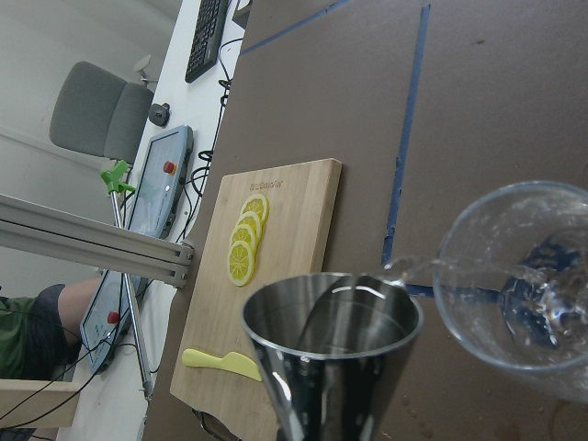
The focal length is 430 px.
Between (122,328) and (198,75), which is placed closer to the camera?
(122,328)

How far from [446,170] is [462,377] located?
18.3 centimetres

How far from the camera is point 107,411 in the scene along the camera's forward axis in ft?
3.286

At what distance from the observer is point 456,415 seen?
0.332 metres

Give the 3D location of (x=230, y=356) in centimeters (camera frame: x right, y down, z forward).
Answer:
(-7.9, 16.4, 52.5)

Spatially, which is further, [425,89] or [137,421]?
[137,421]

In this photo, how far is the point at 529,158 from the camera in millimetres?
347

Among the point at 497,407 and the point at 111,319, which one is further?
the point at 111,319

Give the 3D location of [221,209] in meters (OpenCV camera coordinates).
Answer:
(-0.110, -0.021, 0.649)

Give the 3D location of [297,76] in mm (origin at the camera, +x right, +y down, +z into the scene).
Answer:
(4, -216, 632)

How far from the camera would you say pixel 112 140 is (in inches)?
84.78

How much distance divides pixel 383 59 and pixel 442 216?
224 millimetres

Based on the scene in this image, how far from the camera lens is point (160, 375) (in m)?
0.670

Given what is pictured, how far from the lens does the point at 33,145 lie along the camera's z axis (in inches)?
90.31

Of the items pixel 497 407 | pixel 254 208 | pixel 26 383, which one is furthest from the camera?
pixel 26 383

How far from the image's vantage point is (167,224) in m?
1.018

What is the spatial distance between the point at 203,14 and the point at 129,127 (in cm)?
106.0

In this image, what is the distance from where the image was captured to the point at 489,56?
402 millimetres

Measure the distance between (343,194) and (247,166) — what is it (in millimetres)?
220

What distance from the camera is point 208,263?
63.4cm

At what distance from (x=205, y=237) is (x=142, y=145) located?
2.526 ft

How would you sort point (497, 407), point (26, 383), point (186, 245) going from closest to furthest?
point (497, 407), point (186, 245), point (26, 383)

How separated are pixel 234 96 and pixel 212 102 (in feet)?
1.085
